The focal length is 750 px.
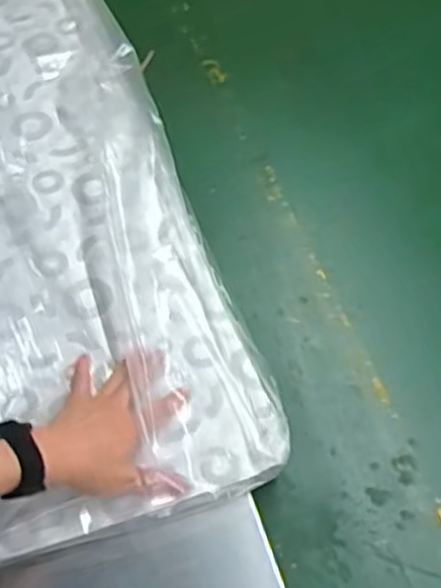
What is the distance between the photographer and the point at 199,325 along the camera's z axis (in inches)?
28.69

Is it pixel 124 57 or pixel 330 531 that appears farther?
pixel 124 57

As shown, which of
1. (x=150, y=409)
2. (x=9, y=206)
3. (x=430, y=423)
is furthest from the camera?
(x=9, y=206)

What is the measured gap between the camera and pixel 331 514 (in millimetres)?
672

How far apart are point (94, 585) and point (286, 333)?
31.2 cm

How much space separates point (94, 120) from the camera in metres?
0.864

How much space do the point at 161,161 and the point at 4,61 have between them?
0.281 metres

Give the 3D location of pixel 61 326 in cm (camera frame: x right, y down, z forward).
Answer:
(-15.3, 3.2, 71.5)

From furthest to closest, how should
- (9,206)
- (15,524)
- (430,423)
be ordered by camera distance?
(9,206) > (430,423) > (15,524)

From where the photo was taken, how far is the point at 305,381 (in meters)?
0.748

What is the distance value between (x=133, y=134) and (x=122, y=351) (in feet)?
0.905

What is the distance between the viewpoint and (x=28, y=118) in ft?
2.932

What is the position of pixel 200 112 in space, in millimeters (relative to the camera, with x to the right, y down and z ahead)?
(-26, -230, 964)

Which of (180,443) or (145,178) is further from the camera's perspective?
(145,178)

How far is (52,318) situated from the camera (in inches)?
28.38

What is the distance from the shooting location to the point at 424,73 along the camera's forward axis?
39.35 inches

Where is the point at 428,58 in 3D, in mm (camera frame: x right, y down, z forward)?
(274, -311, 1017)

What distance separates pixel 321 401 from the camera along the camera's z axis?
735 mm

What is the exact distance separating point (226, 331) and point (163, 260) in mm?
99

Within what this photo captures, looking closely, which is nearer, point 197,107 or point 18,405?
point 18,405

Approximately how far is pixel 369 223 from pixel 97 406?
0.393 meters

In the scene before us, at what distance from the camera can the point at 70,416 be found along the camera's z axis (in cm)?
63.7

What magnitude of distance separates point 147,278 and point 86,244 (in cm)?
8.6
